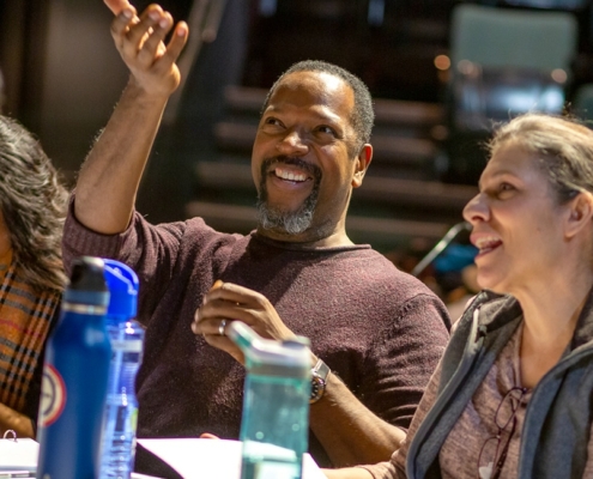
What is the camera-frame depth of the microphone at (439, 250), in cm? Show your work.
Opposite edges: (411, 272), (467, 222)
Physical size parallel to the image plane ≈ 11.4 cm
Size in the image = √((467 − 411)² + (272 − 222)²) = 75 px
Focal length ≈ 2740 px
Distance = focal length × physical size ÷ size in the image = 2740 × 11.4 ÷ 75 = 416.5 cm
